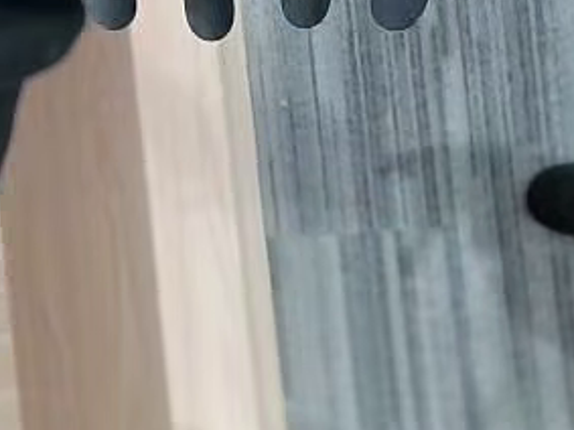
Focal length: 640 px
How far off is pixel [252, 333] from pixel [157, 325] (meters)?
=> 0.111 meters
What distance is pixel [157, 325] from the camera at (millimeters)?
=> 724 millimeters
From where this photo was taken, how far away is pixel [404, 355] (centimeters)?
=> 68.7 centimeters
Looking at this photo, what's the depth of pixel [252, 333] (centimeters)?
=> 70.1 centimeters
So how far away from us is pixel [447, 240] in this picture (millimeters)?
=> 660 millimeters
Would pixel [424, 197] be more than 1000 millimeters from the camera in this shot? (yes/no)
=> No
